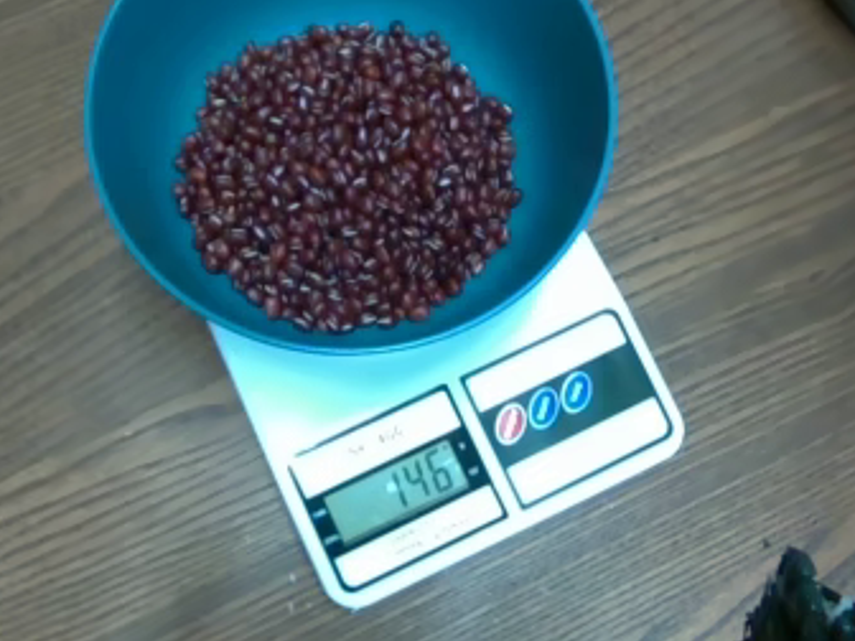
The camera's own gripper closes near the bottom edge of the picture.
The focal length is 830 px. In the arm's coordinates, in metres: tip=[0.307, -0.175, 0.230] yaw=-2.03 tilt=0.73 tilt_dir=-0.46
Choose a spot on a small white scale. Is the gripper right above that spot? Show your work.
Small white scale: at (438, 443)
Spot straight below the gripper: (364, 575)
Error right in the picture ≈ 0.028 m
Error up in the picture ≈ 0.049 m
Picture right, in the arm's axes = (cos(yaw), sin(yaw)) = (cos(-2.03), sin(-2.03)) = (-0.443, -0.896)
Picture up, in the arm's axes = (-sin(yaw), cos(yaw)) = (0.896, -0.443)
Move = error right × picture right + error up × picture up = 0.028 × (-0.443, -0.896) + 0.049 × (0.896, -0.443) = (0.032, -0.047) m
Target = tip + move = (0.307, -0.175) + (0.032, -0.047) = (0.339, -0.222) m
Distance to move = √(0.032² + (-0.047)²) = 0.057 m
Lined up (within 0.02 m)? 0.057 ≥ 0.02, so no
